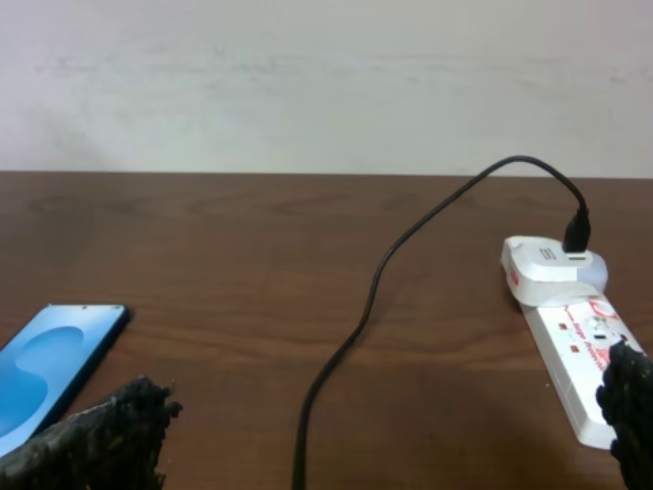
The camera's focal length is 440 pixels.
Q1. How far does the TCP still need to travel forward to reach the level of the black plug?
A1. 23.6 centimeters.

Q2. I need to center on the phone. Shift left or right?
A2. My answer: left.

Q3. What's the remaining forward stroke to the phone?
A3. About 14.1 centimeters, forward only.

